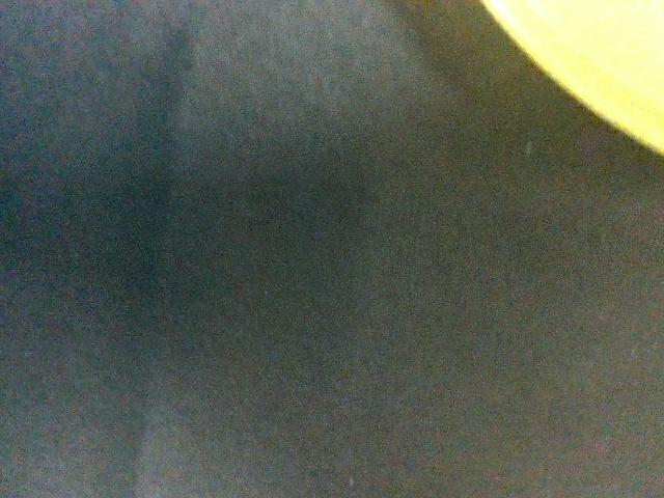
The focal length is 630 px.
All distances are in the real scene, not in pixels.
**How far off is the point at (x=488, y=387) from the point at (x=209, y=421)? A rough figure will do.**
Approximately 6 centimetres.

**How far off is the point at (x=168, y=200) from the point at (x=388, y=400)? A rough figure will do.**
Approximately 6 centimetres.

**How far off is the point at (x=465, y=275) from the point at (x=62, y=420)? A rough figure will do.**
Approximately 9 centimetres.

